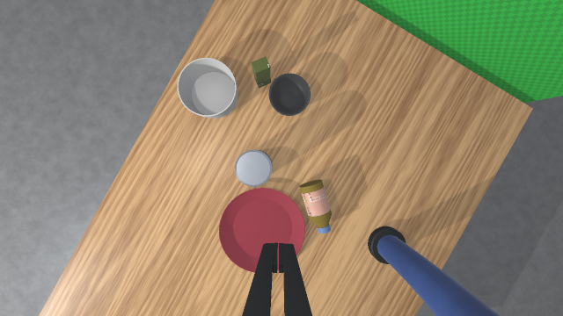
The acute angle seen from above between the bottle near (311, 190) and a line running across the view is 73°.
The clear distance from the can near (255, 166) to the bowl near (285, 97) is 96 mm.
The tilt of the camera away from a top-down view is 3°.
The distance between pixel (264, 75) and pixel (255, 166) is 197 mm.
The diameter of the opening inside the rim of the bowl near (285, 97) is 90 mm.
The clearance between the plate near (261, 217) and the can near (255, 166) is 17 mm.
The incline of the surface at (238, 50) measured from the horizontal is 0°.
